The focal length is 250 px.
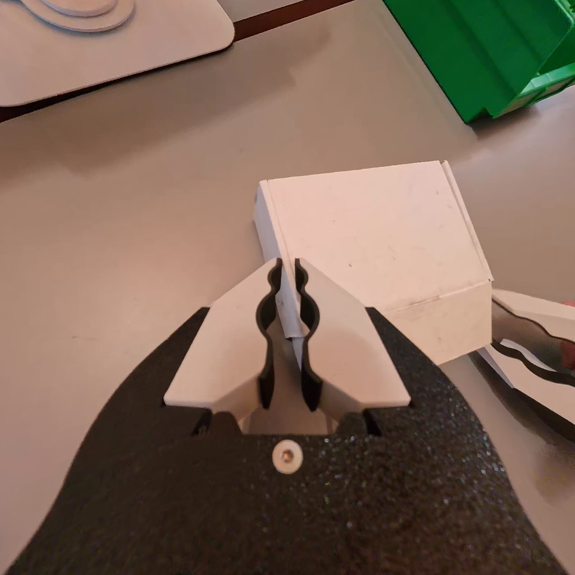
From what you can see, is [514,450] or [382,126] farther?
[382,126]

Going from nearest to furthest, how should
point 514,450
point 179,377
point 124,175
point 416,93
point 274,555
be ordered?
point 274,555 < point 179,377 < point 124,175 < point 514,450 < point 416,93

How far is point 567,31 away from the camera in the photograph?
0.649 feet

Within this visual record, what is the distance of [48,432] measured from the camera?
15.2 cm

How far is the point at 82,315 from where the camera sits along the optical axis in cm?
16.9

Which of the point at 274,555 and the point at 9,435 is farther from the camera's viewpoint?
the point at 9,435

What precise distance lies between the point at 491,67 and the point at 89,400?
45.5 cm

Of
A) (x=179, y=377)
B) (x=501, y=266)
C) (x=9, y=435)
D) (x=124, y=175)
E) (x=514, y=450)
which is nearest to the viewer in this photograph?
(x=179, y=377)

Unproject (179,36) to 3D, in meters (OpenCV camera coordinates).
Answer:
(-0.098, -0.231, 0.228)

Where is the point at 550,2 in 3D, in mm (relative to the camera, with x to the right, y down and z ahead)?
(214, -231, 198)

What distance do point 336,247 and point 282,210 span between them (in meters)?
0.043

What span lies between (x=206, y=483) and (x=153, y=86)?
0.950 feet

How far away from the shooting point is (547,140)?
1.067 ft

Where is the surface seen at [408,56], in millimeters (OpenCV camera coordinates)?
(148, -281, 298)

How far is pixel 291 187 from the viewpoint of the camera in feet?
0.540

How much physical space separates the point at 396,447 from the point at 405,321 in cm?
12.8

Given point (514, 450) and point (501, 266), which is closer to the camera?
point (514, 450)

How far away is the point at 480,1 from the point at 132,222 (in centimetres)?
37.8

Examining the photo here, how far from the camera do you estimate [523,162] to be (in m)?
0.305

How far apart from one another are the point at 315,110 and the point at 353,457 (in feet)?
0.965

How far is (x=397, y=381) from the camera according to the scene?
0.069m

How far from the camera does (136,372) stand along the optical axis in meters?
0.072

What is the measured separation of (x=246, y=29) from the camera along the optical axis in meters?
0.252
